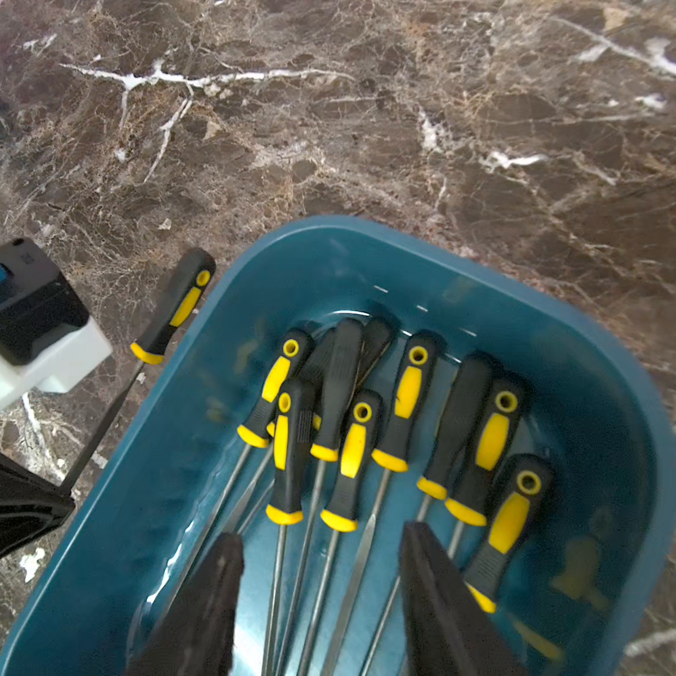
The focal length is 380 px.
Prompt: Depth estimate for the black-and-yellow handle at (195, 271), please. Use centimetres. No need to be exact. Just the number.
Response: 18

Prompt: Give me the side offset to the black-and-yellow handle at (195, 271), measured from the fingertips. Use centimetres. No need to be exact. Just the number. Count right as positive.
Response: -6

